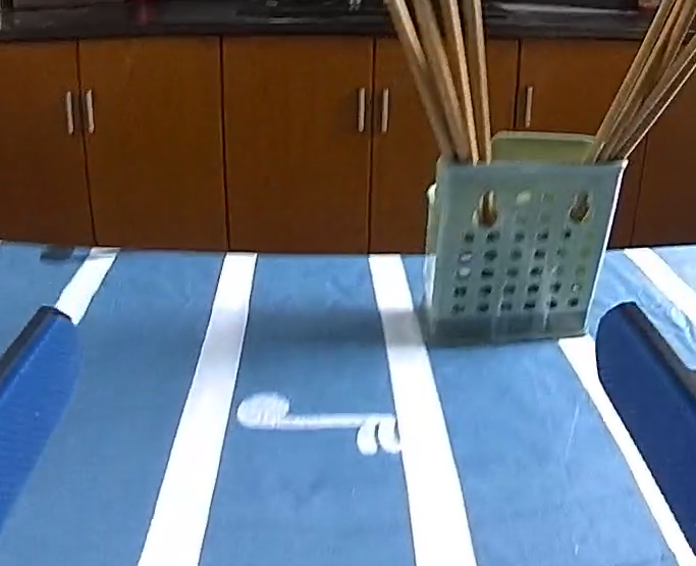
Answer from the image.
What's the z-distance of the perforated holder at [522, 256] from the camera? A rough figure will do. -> 42 centimetres
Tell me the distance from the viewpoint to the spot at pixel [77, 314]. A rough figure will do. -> 46 centimetres
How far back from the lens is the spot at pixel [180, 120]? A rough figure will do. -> 146 centimetres
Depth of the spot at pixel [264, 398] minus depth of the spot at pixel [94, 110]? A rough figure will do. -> -105 centimetres
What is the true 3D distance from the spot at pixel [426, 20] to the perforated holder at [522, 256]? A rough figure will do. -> 18 centimetres
